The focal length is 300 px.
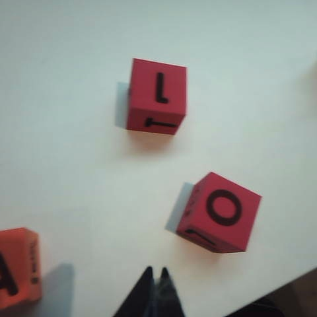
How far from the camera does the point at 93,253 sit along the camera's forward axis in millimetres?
264

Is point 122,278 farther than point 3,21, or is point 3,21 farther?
point 3,21

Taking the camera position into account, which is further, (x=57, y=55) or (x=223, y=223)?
(x=57, y=55)

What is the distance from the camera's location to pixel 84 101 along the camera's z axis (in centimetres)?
30.8

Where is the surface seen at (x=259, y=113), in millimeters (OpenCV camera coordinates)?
(117, -52, 339)

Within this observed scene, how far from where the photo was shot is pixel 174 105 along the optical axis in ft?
0.875

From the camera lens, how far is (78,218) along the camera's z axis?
271mm

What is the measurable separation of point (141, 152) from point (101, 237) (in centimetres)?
8.8

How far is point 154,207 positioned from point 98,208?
50 millimetres

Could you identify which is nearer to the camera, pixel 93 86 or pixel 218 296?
pixel 218 296

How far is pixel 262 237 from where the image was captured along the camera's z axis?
0.957 ft

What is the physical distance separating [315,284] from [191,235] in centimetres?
105.7

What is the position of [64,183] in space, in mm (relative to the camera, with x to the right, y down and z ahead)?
(-84, 22, 279)

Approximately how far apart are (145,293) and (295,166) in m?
0.289

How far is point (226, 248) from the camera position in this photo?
0.250m

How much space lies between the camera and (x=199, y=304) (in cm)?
26.3

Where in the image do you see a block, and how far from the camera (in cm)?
(1, 275), 20.4 cm

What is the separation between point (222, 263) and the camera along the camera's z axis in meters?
0.278
